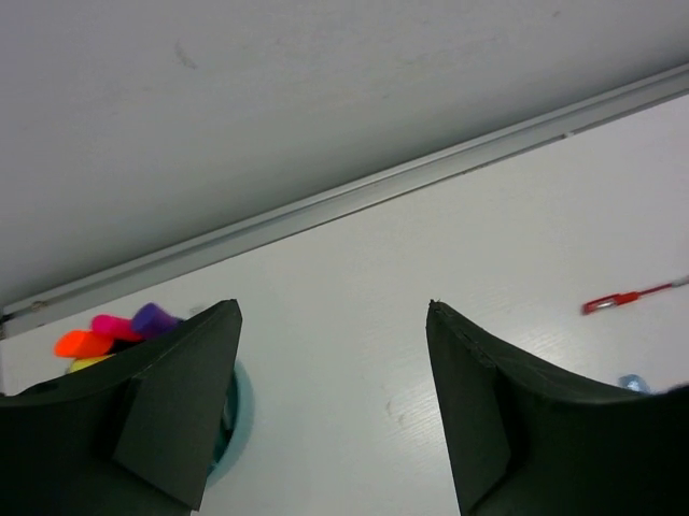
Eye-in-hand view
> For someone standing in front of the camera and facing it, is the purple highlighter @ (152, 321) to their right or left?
right
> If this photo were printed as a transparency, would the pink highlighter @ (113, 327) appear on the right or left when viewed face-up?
left
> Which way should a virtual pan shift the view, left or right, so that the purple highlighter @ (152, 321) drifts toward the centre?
left
